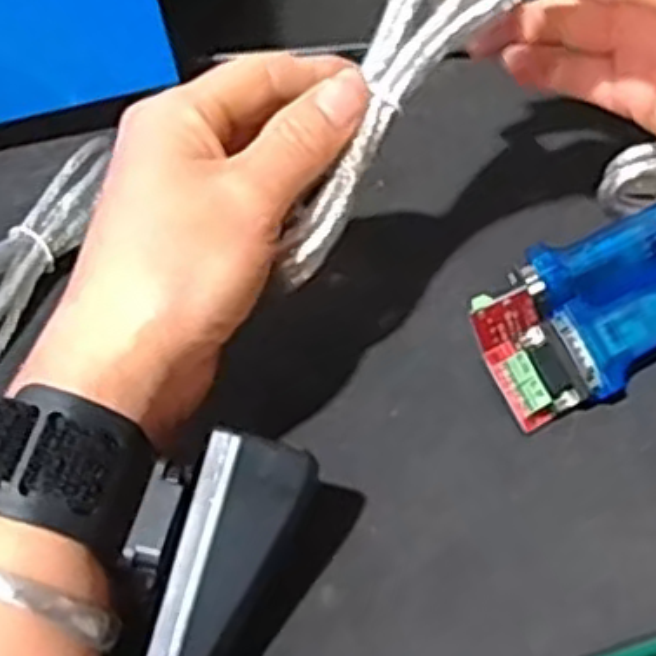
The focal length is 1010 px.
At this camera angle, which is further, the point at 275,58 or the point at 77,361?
the point at 275,58

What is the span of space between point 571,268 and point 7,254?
0.226m

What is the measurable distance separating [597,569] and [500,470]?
0.048 meters

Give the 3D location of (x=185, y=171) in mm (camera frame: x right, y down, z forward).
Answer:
(-40, -44, 293)

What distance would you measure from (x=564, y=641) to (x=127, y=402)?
0.481 feet

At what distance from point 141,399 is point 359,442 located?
10.5 centimetres

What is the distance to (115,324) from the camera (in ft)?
0.889

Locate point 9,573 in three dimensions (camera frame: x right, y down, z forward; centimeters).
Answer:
(-7.7, 6.0, 24.4)

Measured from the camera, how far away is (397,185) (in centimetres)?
46.6

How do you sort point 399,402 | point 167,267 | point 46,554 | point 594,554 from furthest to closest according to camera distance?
point 399,402 → point 594,554 → point 167,267 → point 46,554

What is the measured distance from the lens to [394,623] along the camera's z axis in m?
0.301

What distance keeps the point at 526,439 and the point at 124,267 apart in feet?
0.500

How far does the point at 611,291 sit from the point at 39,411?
207 mm

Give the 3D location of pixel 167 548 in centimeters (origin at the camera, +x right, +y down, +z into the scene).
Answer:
(-4.3, 6.0, 27.0)

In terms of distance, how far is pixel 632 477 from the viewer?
32.9cm

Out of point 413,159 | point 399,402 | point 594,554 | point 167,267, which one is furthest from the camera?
point 413,159

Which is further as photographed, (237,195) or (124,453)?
(237,195)

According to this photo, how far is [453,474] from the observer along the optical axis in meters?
0.341

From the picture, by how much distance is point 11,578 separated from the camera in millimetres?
245

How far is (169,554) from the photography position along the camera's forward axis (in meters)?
0.270

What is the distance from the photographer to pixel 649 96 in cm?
36.0

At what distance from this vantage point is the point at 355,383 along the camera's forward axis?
0.381 metres
